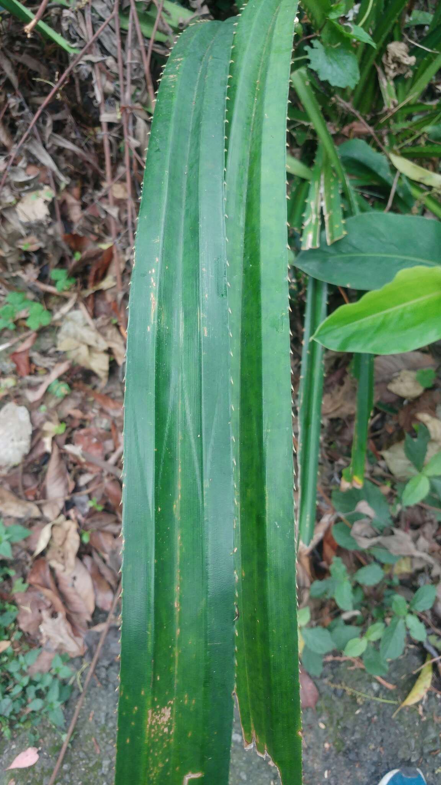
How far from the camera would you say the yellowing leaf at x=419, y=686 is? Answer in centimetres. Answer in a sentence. From the lens, the yellowing leaf at x=419, y=686 is about 54.3 cm away.
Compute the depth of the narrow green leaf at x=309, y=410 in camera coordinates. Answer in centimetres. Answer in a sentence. Judging by eye, the narrow green leaf at x=309, y=410 is 47.5 cm from the camera.
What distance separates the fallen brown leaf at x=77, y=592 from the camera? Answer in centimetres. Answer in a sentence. The image puts the fallen brown leaf at x=77, y=592 at a depth of 58.4 cm.
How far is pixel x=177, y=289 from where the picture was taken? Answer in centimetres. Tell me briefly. Along the camera's viewing axis, pixel x=177, y=289 is 33.7 cm out.
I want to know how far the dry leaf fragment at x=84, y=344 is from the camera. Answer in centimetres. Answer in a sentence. From the lens, the dry leaf fragment at x=84, y=344 is about 62.4 cm away.
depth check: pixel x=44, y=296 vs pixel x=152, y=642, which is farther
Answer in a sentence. Of the pair pixel x=44, y=296 and pixel x=152, y=642, the one farther out is pixel x=44, y=296.
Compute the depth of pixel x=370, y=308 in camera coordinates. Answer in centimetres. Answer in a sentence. From the viewpoint of this photo, pixel x=370, y=308 is 38.5 cm away.
